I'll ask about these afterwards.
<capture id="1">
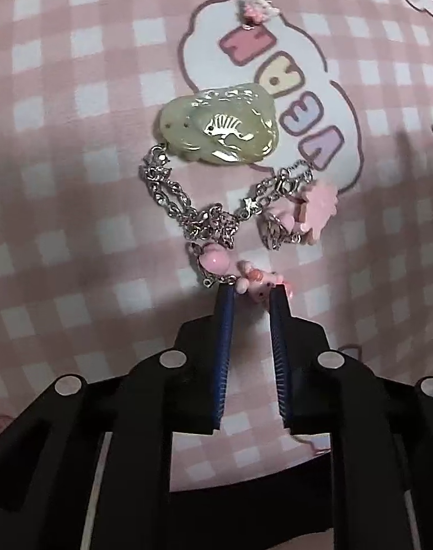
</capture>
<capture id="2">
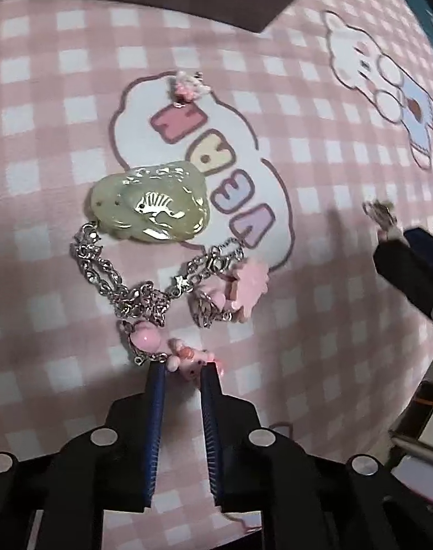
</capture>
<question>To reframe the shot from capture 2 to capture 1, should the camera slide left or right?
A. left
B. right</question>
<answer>A. left</answer>
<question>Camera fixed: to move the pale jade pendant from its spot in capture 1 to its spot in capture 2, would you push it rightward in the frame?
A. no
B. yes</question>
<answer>A. no</answer>
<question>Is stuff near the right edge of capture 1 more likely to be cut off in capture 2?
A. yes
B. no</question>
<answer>B. no</answer>
